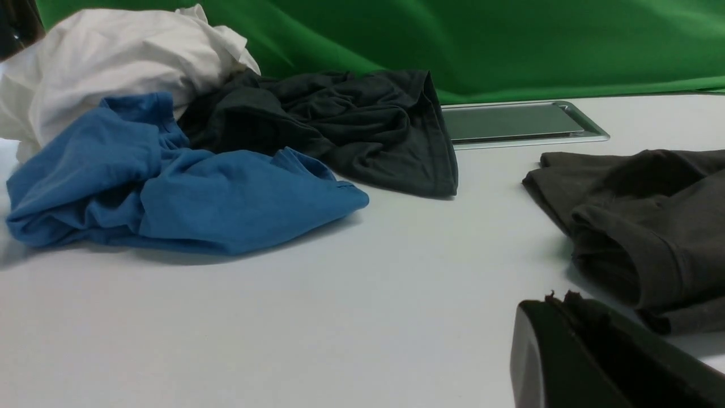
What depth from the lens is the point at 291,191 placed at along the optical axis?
0.400m

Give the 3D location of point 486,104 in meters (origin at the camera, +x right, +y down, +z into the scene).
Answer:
(0.154, -0.134, 0.646)

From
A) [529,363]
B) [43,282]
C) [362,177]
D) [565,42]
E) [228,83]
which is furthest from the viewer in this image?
[565,42]

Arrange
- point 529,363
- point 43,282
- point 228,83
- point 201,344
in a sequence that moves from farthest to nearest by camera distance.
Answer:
point 228,83 > point 43,282 > point 201,344 > point 529,363

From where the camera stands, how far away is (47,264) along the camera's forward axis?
394mm

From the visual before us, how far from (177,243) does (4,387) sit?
146mm

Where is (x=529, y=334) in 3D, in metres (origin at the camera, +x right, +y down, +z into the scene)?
(0.033, 0.025, 0.104)

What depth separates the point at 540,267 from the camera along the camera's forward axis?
14.75 inches

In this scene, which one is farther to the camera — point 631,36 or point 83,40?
point 631,36

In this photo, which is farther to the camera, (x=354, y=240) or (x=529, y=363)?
(x=354, y=240)

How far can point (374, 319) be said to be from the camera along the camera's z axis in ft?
1.097

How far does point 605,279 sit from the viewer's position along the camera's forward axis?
349mm

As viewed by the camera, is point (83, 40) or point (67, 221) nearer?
point (67, 221)

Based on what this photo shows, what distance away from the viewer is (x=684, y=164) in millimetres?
428

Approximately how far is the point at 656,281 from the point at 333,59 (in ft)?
1.446

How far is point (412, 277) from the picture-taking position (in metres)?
0.368

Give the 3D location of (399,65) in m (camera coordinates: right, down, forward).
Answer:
(0.043, -0.179, 0.633)

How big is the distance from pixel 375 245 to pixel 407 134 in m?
0.178

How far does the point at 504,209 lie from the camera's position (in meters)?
0.441

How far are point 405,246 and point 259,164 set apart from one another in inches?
5.34

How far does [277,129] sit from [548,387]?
451 mm

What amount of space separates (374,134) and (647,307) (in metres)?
0.300

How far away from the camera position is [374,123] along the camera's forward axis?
20.61 inches
